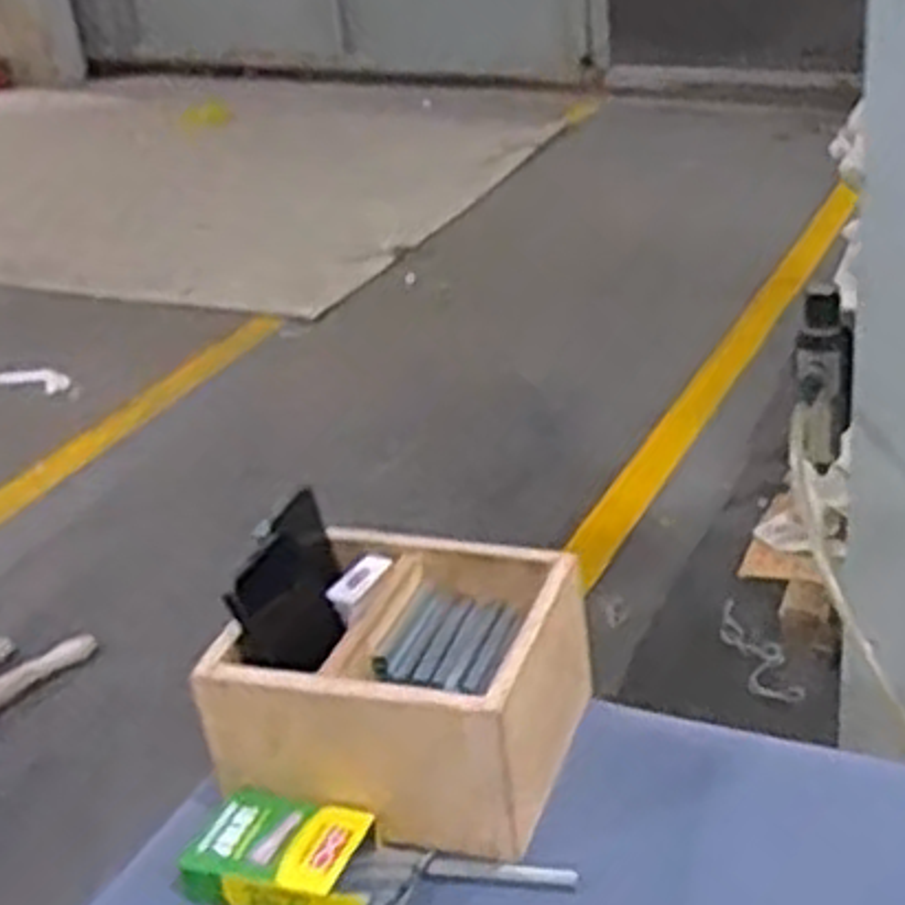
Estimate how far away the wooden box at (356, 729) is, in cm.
96.4
